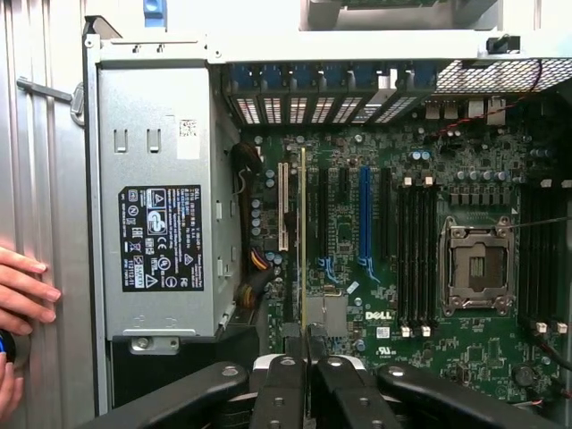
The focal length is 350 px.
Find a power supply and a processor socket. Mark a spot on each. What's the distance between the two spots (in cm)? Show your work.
Power supply: at (161, 237), depth ~ 21.2 cm
Processor socket: at (476, 266), depth ~ 35.6 cm
Gap in the image plane ~ 27.2 cm
Depth gap = 35.6 - 21.2 = 14.4 cm
Total distance = sqrt(gap in the image plane**2 + depth gap**2) = sqrt(27.2**2 + 14.4**2) = 30.8 cm
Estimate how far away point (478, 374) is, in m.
0.363
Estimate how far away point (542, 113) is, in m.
0.327
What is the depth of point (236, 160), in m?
0.298
